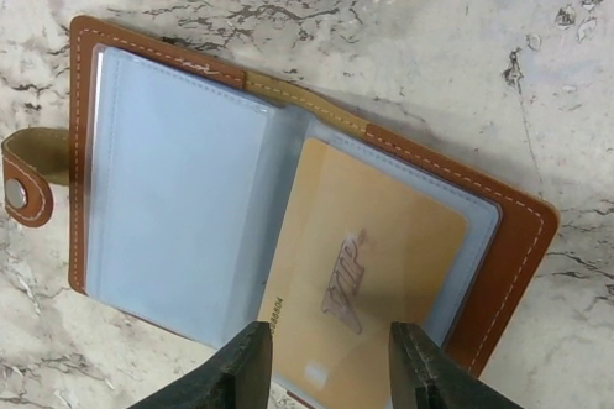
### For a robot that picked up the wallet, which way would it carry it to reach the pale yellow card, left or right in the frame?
Right

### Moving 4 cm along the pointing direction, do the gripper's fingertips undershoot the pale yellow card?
No

